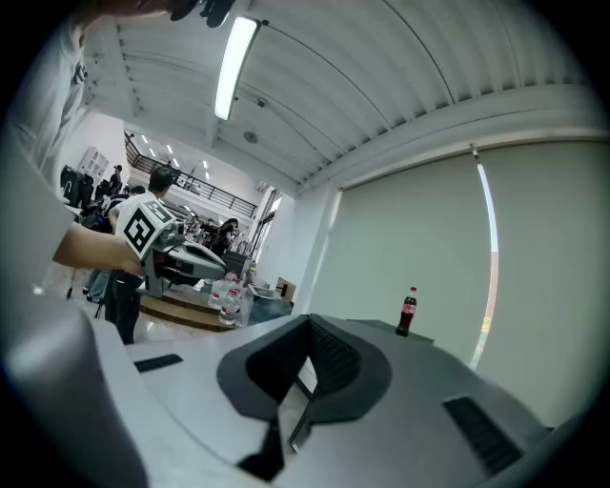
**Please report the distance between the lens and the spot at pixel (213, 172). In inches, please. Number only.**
209.2

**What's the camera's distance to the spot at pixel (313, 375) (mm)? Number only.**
1114

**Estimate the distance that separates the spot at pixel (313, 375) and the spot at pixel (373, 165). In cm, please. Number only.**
237.8

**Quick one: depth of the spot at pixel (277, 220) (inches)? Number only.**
140.4

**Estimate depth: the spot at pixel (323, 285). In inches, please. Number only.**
69.3

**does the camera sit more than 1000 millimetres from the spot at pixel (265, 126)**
yes

